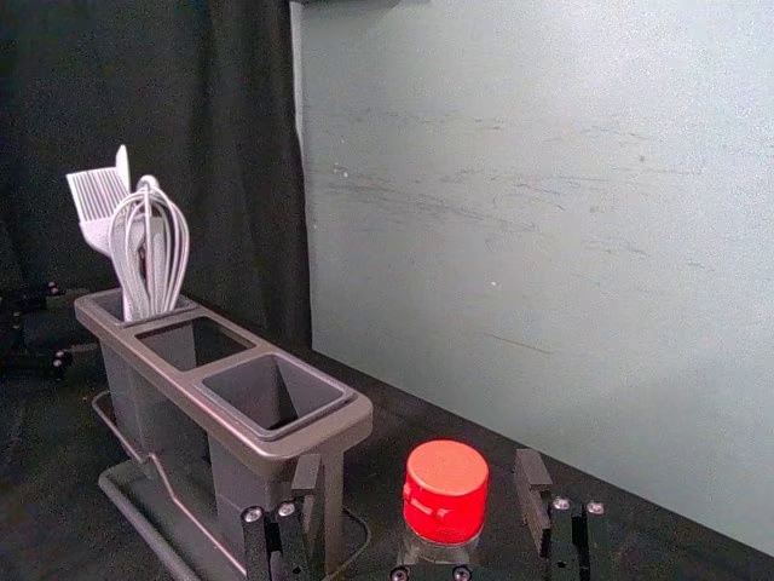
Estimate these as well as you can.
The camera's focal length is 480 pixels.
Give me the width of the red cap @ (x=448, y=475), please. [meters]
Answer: approximately 0.028 meters
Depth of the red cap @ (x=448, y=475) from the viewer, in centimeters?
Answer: approximately 16.5 centimeters
